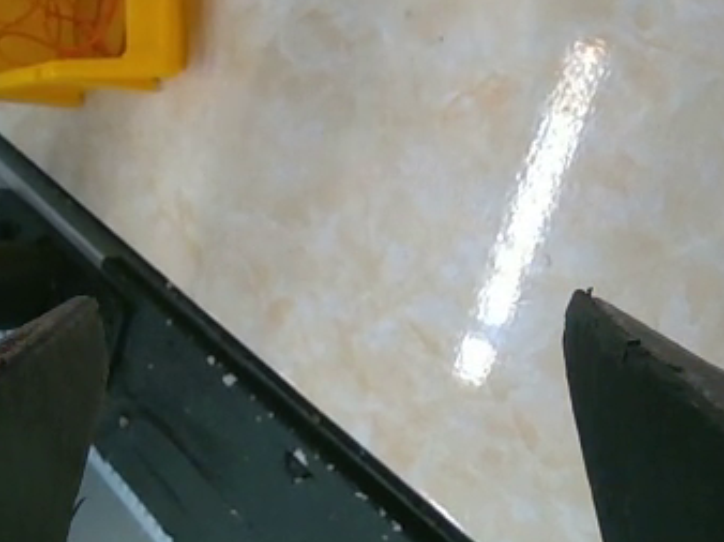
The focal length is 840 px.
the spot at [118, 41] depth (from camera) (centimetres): 53
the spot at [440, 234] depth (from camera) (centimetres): 37
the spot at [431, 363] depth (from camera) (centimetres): 38
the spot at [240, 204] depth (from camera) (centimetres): 46
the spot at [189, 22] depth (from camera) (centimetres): 49
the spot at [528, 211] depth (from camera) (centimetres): 34
